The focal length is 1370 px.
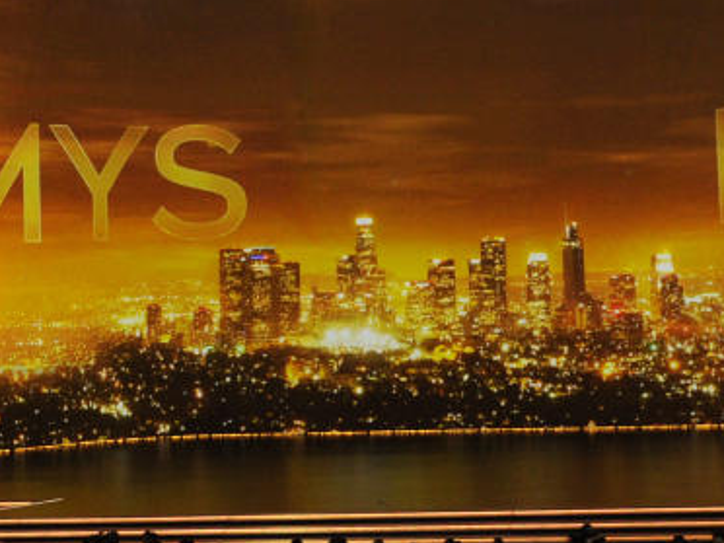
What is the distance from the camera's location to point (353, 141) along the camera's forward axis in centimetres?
1990

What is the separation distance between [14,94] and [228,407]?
5361 mm

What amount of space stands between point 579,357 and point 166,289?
238 inches

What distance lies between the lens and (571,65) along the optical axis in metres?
19.6

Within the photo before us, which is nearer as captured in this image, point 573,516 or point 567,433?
point 573,516

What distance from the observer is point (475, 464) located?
17.3 meters

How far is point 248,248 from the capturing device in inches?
777

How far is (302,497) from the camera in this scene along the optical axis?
15.2m

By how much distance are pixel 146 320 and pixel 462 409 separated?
4743 mm

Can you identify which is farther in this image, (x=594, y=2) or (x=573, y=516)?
(x=594, y=2)

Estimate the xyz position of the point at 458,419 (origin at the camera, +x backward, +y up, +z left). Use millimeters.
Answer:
(-20263, -2164, -1424)

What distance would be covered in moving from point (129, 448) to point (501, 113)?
7.13 m

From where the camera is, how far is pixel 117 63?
19.5 metres

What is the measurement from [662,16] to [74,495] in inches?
406

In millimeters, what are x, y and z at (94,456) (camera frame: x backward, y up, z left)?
(-19047, -2487, 3607)

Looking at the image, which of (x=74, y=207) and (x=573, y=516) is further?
(x=74, y=207)

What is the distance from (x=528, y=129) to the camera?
64.9 ft

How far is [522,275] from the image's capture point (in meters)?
20.3

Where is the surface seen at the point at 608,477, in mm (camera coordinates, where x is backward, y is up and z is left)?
(-15888, -2380, -2851)

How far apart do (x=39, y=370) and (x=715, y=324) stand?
374 inches

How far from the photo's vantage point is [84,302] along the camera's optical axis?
63.8ft
